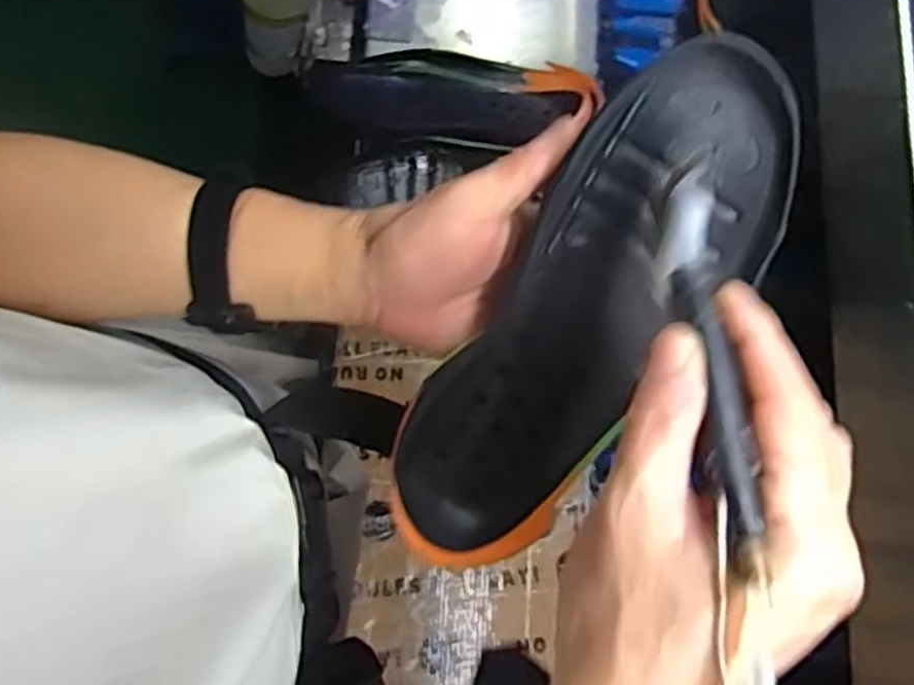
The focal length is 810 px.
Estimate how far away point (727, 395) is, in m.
0.261
